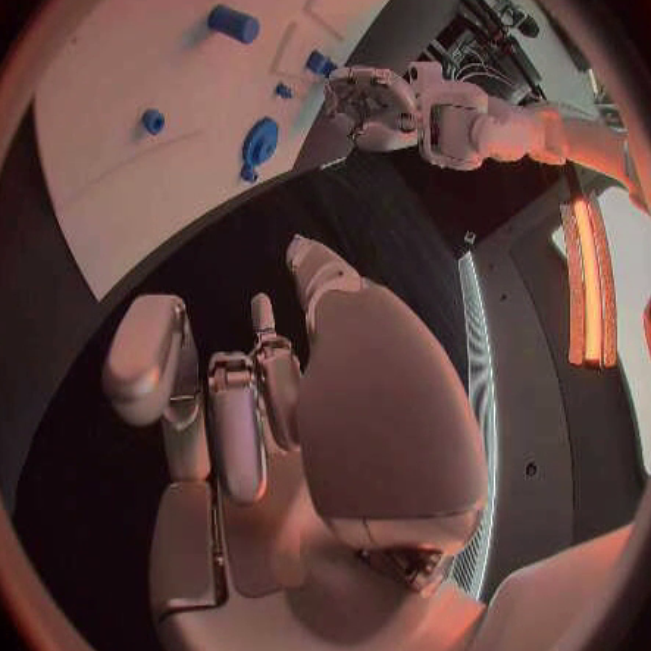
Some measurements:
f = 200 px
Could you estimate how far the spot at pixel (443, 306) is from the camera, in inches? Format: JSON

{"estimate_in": 59.6}

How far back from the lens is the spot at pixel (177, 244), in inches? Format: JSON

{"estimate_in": 8.6}

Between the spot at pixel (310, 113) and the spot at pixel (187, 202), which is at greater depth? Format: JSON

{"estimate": "spot at pixel (310, 113)"}

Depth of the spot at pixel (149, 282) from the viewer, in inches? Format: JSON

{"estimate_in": 7.9}

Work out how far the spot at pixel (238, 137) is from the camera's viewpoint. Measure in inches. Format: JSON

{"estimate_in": 7.3}

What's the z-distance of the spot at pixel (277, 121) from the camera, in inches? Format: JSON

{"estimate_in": 8.7}

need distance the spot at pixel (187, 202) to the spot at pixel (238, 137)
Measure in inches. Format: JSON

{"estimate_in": 3.5}

